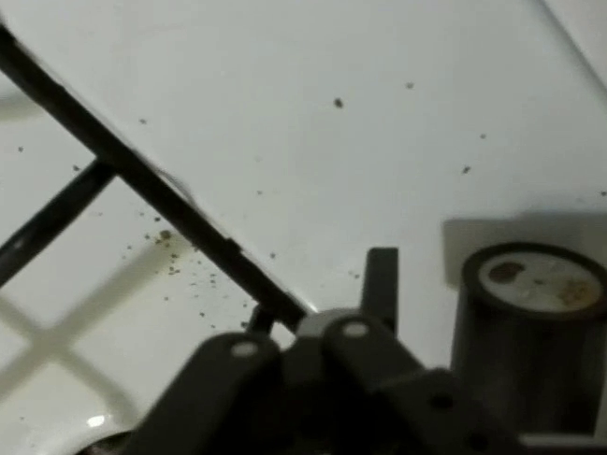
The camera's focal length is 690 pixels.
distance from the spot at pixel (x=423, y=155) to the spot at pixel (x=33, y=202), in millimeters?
118mm
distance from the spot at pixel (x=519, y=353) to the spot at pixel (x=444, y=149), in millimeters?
54mm
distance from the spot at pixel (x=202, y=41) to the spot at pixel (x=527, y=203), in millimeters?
91mm
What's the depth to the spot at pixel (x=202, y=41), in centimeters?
16.6cm
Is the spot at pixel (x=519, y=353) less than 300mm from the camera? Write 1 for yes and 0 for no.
1
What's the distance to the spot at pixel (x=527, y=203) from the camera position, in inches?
6.9in
